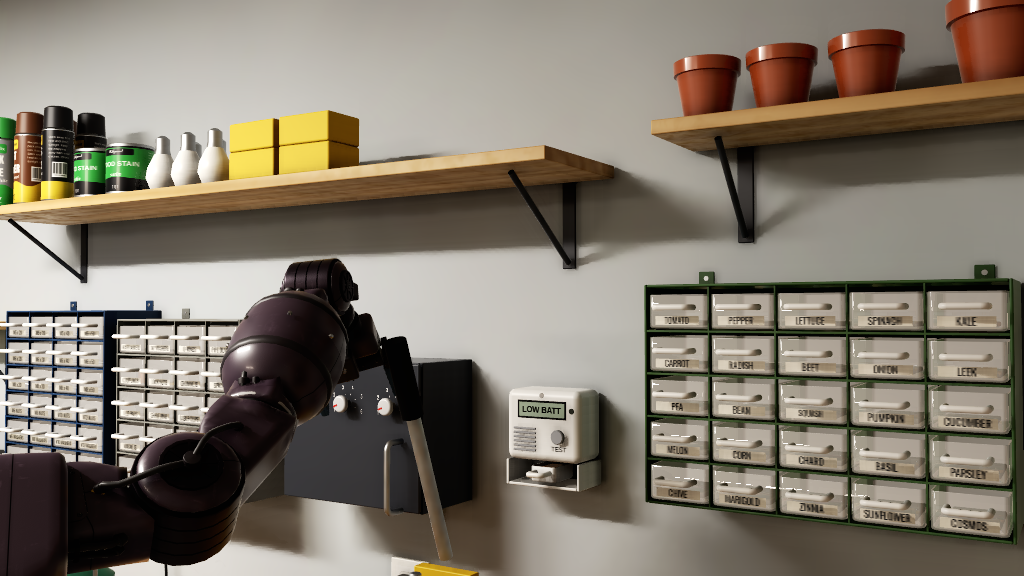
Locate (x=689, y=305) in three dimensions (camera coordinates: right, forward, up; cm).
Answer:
(23.3, 121.9, -2.3)

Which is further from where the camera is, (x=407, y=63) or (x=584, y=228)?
(x=407, y=63)

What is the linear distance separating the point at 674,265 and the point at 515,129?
36.8cm

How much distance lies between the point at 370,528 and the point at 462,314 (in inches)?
17.46

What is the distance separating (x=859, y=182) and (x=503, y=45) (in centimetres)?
63.6

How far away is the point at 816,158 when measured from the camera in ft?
4.249

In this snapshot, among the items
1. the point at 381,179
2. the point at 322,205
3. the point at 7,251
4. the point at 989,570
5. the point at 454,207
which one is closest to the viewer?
the point at 989,570

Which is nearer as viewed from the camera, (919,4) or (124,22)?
(919,4)

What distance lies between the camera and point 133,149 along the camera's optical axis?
1801 millimetres

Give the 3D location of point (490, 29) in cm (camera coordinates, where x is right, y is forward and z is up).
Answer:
(-3.7, 158.8, 44.2)

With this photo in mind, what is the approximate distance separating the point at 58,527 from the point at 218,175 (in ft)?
3.335

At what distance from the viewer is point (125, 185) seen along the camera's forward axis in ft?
5.887

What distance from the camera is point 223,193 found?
163.0cm

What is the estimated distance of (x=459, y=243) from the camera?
5.292ft

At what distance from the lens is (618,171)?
1.455 metres

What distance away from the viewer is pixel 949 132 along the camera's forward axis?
3.958 ft

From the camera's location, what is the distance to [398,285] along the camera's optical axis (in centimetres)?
168.2

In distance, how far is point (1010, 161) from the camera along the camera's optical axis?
1169mm

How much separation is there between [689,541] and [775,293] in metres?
0.426

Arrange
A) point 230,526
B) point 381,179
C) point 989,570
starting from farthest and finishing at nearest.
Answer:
1. point 381,179
2. point 989,570
3. point 230,526

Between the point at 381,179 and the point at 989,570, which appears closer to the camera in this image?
the point at 989,570

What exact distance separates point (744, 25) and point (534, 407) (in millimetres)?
650

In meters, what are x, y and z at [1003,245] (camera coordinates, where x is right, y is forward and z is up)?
(0.620, 1.171, 0.054)
